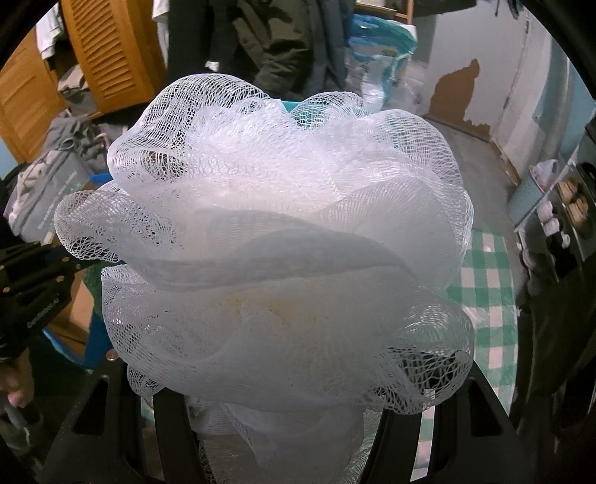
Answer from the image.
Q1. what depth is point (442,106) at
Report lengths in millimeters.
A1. 1097 millimeters

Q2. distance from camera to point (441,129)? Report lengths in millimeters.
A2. 1165 millimeters

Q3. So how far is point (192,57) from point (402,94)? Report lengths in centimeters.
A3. 52.4 centimeters

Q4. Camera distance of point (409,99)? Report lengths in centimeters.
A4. 41.5 centimeters

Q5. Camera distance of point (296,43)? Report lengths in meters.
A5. 0.328 meters

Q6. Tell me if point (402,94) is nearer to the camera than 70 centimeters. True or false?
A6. true

